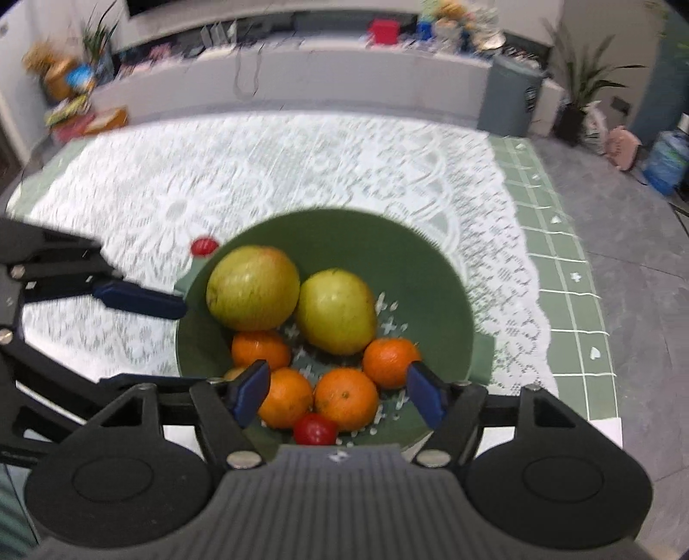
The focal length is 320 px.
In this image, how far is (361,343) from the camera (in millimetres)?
238

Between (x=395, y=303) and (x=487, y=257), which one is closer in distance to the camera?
(x=395, y=303)

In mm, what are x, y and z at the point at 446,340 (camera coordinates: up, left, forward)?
(-36, -76, 220)

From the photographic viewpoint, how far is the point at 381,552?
0.105 feet

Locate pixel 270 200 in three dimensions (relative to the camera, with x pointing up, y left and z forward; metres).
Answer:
(0.110, 0.085, 0.384)

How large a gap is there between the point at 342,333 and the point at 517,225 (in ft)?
0.92

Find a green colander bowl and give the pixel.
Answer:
(431,276)

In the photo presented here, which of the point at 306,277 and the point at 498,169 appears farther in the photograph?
the point at 498,169

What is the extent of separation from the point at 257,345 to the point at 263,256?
0.213 ft

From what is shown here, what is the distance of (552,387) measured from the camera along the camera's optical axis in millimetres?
243

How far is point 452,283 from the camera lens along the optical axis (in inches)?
8.62

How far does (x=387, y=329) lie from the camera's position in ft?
0.92

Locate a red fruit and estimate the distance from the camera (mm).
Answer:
(315, 430), 195 mm

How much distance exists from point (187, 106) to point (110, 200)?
1474 millimetres

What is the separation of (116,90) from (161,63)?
13.58 inches

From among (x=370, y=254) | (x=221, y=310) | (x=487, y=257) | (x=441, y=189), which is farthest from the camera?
(x=441, y=189)

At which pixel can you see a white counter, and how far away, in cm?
[302,78], 132.1 cm

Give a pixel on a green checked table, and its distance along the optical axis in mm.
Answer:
(569,302), 294 mm

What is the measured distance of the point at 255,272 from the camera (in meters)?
0.20

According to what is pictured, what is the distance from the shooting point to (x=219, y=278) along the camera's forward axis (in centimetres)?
20.7

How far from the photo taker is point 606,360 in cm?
25.1
